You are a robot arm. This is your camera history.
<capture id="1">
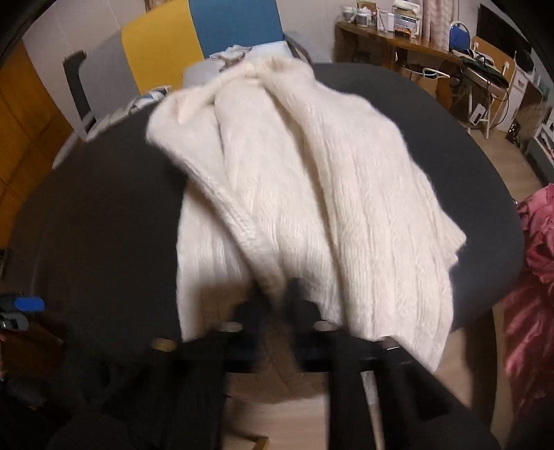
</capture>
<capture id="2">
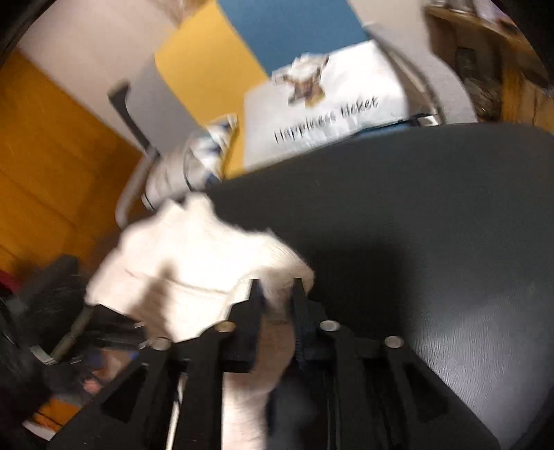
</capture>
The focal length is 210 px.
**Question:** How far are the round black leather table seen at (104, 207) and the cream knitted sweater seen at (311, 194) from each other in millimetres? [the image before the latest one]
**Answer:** 302 millimetres

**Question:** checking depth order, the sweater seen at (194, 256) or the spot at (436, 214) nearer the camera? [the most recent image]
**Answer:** The spot at (436, 214)

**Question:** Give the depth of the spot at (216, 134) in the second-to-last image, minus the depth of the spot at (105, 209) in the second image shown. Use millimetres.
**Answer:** -973 millimetres

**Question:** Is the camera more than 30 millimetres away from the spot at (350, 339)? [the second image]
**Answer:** Yes

